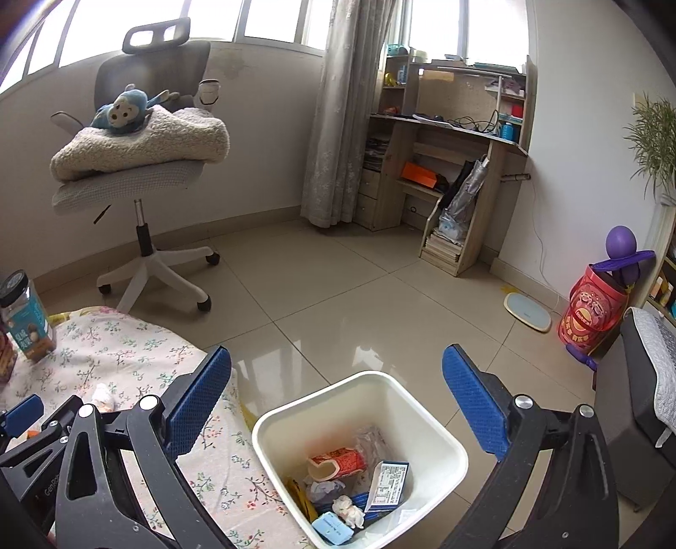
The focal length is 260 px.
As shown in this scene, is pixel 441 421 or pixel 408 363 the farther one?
pixel 408 363

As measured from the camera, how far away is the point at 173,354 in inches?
13.78

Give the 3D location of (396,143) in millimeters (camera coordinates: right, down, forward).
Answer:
(337, -773, 1360)

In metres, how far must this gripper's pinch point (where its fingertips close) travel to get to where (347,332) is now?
0.715

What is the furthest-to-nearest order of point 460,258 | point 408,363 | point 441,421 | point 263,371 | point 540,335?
1. point 460,258
2. point 540,335
3. point 408,363
4. point 263,371
5. point 441,421

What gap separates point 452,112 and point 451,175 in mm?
424

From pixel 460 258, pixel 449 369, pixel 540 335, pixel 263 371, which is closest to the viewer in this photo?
pixel 449 369

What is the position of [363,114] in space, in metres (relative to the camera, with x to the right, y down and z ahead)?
(0.140, -0.884, 1.224)

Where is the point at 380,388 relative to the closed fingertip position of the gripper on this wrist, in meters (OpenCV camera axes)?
(0.063, 0.136, 0.242)

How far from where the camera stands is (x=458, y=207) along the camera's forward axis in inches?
42.36

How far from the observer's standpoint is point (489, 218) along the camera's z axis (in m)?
1.223

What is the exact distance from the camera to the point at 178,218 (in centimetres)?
113.3

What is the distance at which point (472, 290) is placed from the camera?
1.129 m

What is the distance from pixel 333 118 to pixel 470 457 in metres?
1.433

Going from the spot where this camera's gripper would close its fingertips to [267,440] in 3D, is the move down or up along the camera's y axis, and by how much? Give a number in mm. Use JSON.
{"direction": "down", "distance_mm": 179}

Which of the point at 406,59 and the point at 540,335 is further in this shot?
the point at 406,59

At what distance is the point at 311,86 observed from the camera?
3.994 ft

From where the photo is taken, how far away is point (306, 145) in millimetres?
1411

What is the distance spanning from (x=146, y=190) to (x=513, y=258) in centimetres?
159.7

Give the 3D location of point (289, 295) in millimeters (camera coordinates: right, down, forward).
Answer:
(-181, 72, 958)

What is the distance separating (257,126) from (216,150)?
785 mm

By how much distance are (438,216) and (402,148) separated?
19.77 inches

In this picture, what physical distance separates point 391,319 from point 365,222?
2.737ft

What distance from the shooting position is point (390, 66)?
1386 mm

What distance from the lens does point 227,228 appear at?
4.381ft

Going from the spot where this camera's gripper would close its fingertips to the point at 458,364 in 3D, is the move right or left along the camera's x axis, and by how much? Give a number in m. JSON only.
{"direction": "right", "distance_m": 0.047}
